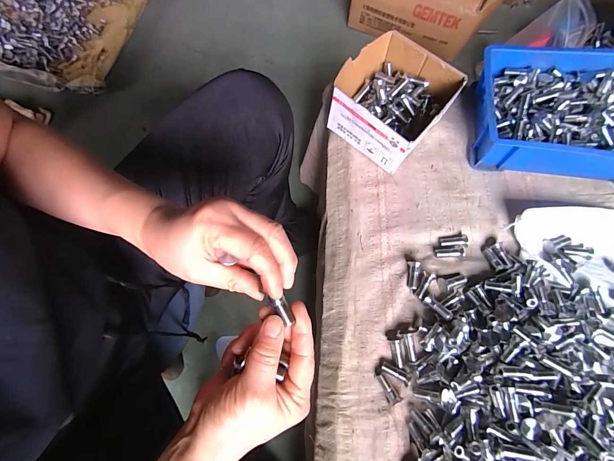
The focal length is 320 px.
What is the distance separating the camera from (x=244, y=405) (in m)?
0.216

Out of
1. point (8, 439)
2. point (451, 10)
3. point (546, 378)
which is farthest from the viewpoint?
point (451, 10)

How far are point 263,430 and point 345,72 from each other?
441mm

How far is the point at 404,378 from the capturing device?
1.236 ft

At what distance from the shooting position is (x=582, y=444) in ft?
1.096

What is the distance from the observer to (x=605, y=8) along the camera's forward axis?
1175 millimetres

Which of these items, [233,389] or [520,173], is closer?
[233,389]

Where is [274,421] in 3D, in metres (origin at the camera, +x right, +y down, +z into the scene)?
(-0.023, 0.135, 0.229)

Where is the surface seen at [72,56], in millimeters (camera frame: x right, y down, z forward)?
(-686, -508, 941)

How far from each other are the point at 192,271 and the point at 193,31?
1075 millimetres

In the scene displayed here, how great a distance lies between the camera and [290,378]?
240 mm

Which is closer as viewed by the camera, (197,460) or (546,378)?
(197,460)

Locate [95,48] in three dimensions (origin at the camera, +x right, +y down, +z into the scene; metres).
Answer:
(-0.630, -0.541, 0.958)

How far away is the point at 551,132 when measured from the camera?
458 millimetres

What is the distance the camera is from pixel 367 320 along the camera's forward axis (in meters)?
0.407

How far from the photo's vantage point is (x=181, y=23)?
1035 millimetres

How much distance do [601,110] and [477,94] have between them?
0.165 metres

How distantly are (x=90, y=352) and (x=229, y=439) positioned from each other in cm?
17.9

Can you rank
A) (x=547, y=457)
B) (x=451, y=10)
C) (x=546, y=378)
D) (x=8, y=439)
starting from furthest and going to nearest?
(x=451, y=10)
(x=546, y=378)
(x=547, y=457)
(x=8, y=439)

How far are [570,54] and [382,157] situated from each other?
1.006 feet

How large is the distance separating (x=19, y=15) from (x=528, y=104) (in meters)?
1.405

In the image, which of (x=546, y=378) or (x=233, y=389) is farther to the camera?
(x=546, y=378)

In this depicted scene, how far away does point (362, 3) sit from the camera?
0.929 meters
